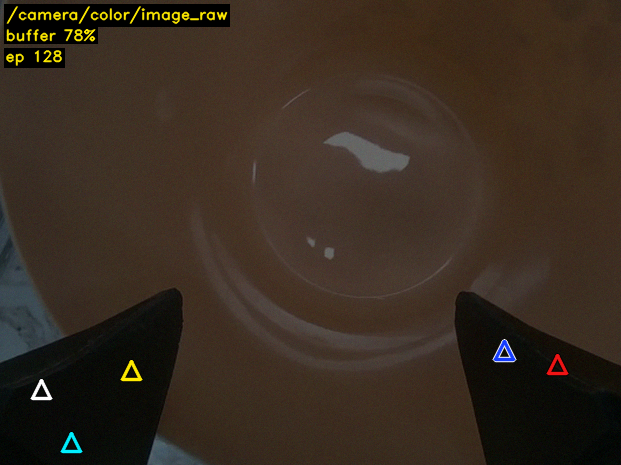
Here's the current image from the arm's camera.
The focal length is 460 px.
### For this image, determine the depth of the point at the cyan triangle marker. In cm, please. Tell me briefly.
Estimated at 8.9 cm.

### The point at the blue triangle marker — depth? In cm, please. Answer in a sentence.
It's roughly 10.2 cm from the lens.

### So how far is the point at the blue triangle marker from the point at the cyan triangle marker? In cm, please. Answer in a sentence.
The distance is about 9.1 cm.

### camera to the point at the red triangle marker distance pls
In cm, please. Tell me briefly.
8.3 cm.

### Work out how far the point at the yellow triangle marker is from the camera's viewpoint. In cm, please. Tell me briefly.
11.4 cm, roughly.

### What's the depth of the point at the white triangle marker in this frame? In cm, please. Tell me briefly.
Roughly 8.0 cm.

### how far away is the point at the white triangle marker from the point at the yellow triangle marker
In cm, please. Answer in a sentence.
It comes to 3.4 cm.

